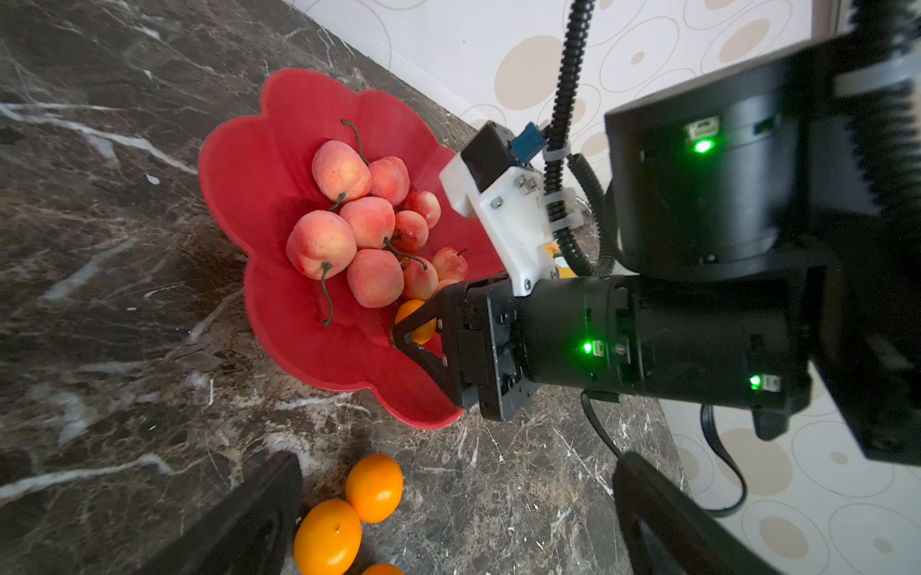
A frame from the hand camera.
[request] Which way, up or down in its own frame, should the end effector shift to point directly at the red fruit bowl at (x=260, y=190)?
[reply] up
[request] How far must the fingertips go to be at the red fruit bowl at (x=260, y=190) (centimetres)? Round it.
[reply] ~19 centimetres
